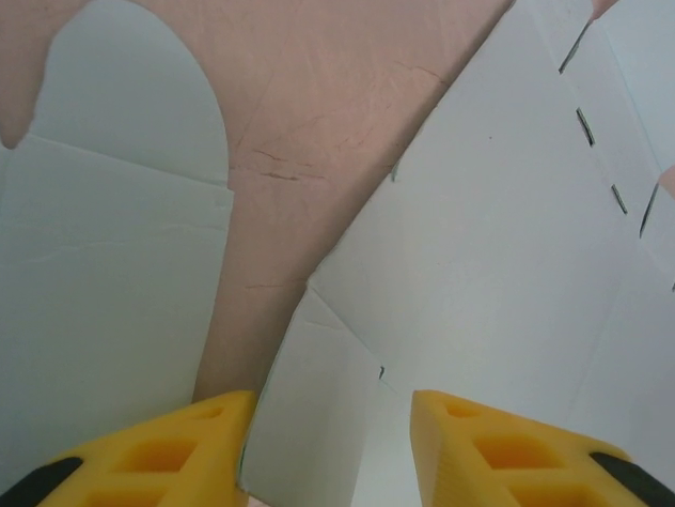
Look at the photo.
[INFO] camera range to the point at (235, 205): 9.7 cm
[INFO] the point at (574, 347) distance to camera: 18.6 cm
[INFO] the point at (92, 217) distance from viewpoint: 8.0 cm
